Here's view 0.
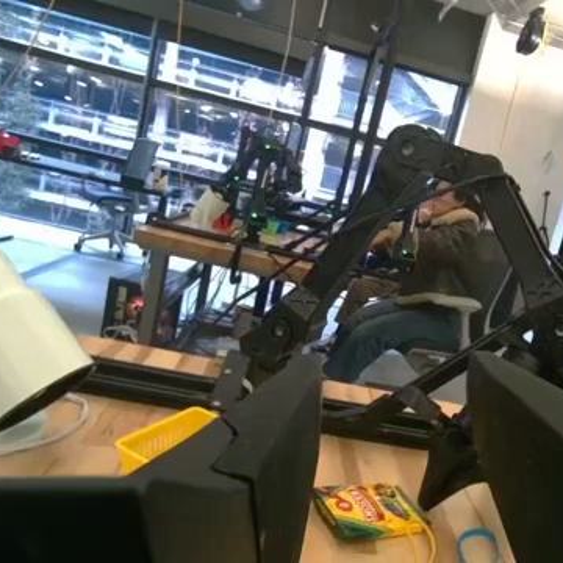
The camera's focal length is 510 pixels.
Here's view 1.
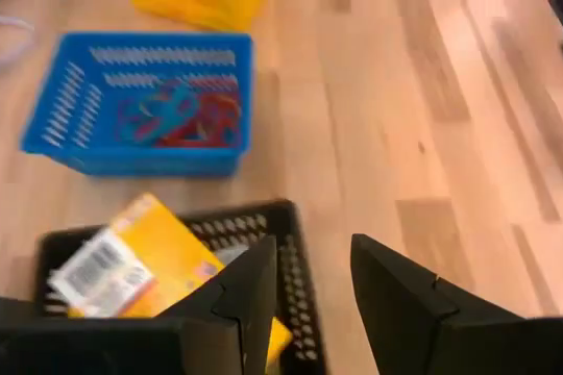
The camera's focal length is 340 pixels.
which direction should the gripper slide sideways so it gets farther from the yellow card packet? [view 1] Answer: right
